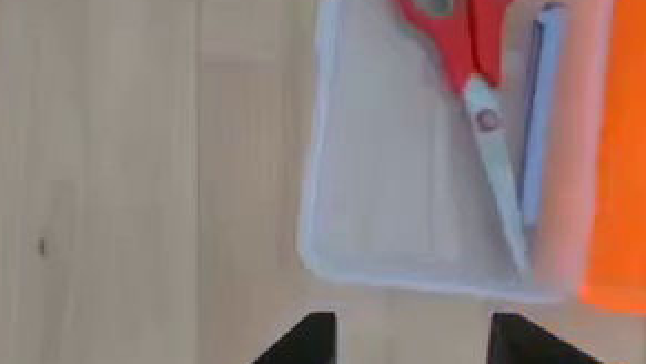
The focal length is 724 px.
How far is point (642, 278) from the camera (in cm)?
37.8
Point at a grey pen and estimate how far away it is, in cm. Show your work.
Location: (542, 114)
Opposite edges: (528, 227), (551, 2)
Span in pixels = sqrt((551 - 528)^2 + (227 - 2)^2) = 226 px
Real span: about 11.3 cm
Depth = focal length * real span / span in pixels = 724 * 11.3 / 226 = 36.2 cm
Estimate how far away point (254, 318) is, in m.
0.33
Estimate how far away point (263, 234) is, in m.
0.33
